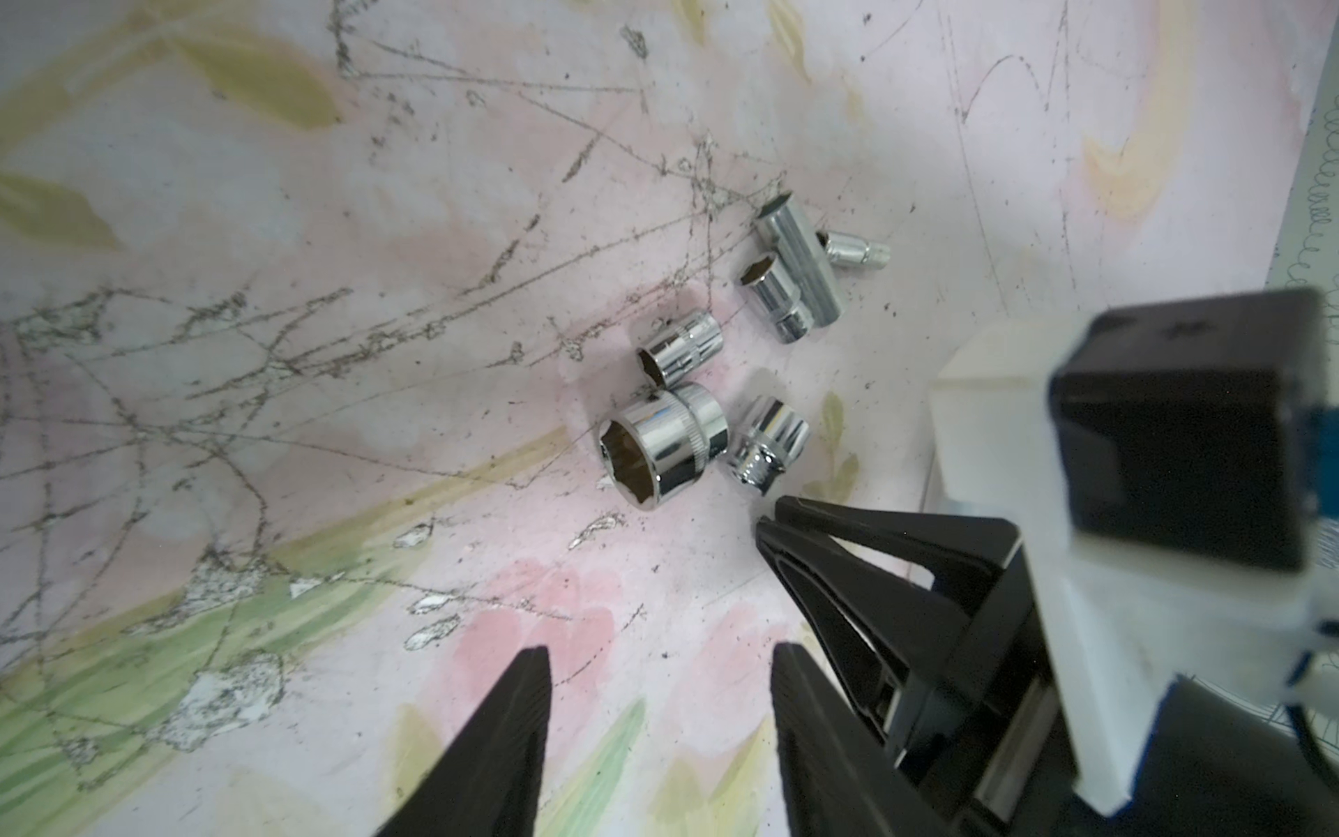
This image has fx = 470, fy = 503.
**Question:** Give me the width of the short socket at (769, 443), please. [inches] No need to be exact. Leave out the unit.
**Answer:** 1

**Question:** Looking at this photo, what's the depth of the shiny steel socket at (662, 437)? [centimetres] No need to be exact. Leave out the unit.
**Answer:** 14

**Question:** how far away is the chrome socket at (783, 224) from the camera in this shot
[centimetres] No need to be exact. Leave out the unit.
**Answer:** 16

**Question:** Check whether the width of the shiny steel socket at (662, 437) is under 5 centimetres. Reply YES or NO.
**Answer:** YES.

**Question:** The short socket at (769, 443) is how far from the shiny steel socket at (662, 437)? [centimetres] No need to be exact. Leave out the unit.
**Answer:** 6

